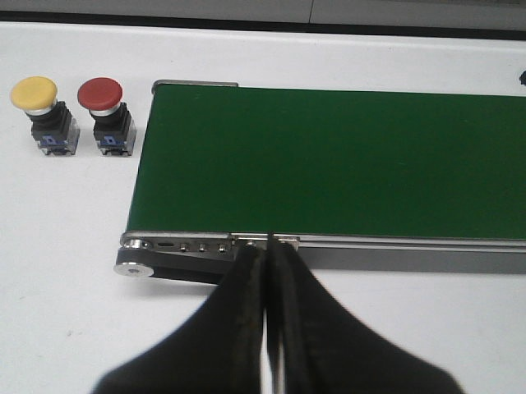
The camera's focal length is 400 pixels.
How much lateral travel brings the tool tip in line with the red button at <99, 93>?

Approximately 141 mm to the left.

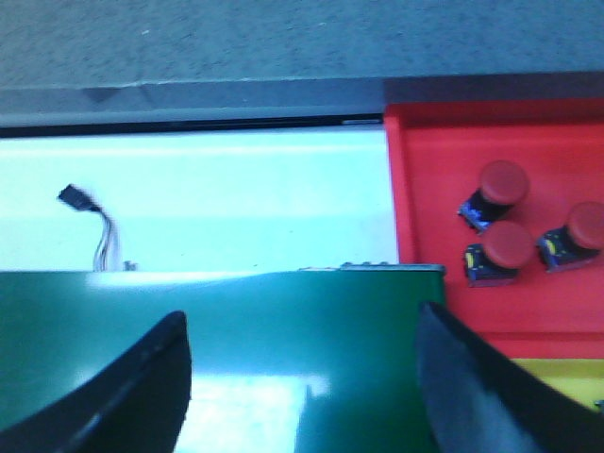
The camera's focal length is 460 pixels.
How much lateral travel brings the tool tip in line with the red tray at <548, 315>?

Approximately 204 mm to the right.

